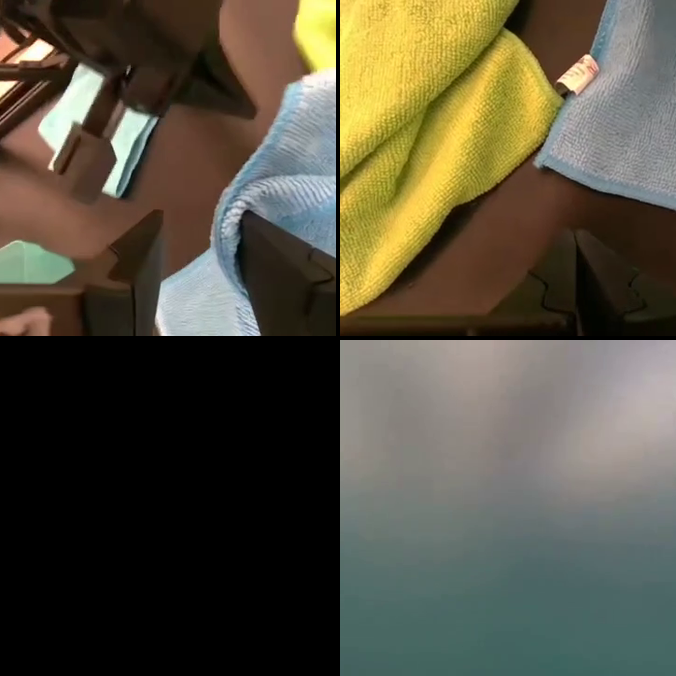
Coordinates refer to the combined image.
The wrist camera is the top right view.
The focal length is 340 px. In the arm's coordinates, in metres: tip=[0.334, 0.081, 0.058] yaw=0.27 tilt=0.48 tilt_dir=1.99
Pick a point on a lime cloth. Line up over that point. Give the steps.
Lime cloth: at (345, 155)
Going straight down, the gripper lands at: (572, 241)
Gap right in the picture ≈ -0.105 m
Gap up in the picture ≈ 0.040 m
Picture right, in the arm's axes = (cos(yaw), sin(yaw)) = (cos(0.27), sin(0.27)) = (0.964, 0.267)
Picture up, in the arm's axes = (-sin(yaw), cos(yaw)) = (-0.267, 0.964)
Move = gap right * picture right + gap up * picture up = -0.105 * (0.964, 0.267) + 0.040 * (-0.267, 0.964) = (-0.112, 0.011) m
New position = tip + move = (0.334, 0.081) + (-0.112, 0.011) = (0.222, 0.092) m
Distance to move = sqrt((-0.112)^2 + 0.011^2) = 0.113 m
Already lined up (within 0.02 m)? 0.113 >= 0.02, so no
